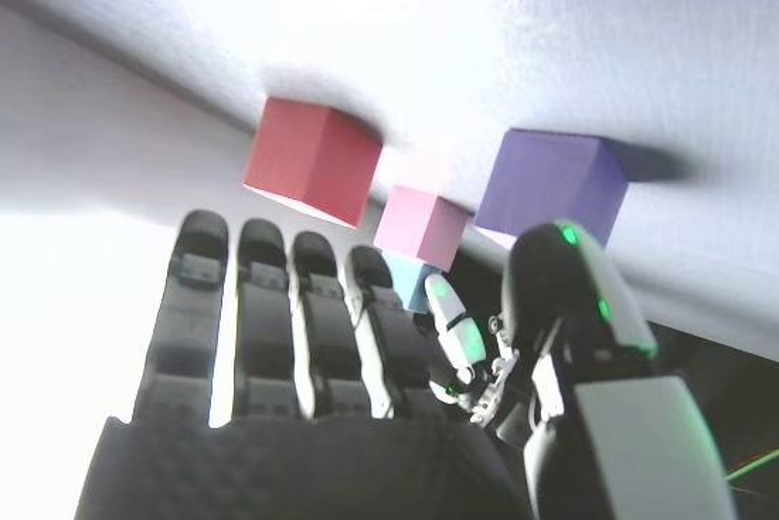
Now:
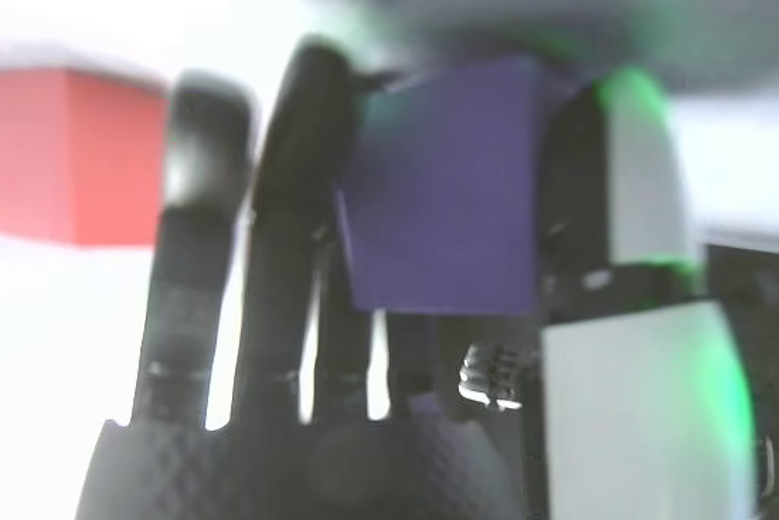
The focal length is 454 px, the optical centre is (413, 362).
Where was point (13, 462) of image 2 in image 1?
[143, 357]
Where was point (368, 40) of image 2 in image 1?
[505, 111]
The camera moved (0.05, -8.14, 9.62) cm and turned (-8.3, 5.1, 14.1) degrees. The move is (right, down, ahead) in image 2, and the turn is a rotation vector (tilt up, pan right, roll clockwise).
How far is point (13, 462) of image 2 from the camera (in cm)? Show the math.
Same point in image 1: (143, 357)
Lens distortion: too large to triangulate
Depth by eye ≈ 37.0 cm
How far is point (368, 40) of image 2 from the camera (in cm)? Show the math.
Same point in image 1: (505, 111)
Lens distortion: too large to triangulate
Depth by eye ≈ 8.1 cm
